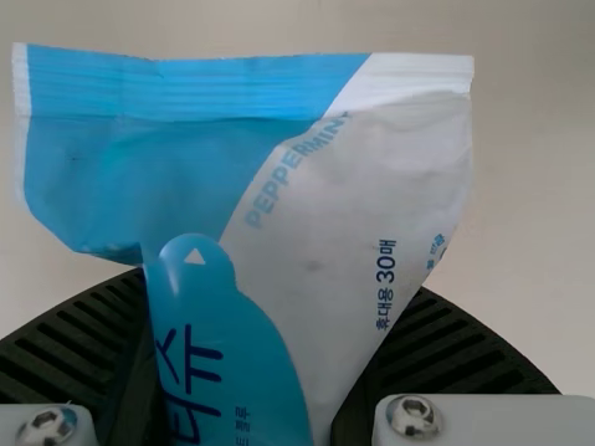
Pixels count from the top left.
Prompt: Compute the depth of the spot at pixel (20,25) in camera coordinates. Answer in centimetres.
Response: 22

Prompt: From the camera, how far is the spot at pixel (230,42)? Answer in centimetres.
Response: 23

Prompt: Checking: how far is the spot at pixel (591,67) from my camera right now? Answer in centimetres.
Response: 26

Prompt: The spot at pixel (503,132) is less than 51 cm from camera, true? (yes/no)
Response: Yes.

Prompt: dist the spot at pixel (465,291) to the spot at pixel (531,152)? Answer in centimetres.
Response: 8

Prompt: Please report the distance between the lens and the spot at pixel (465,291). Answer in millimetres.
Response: 255

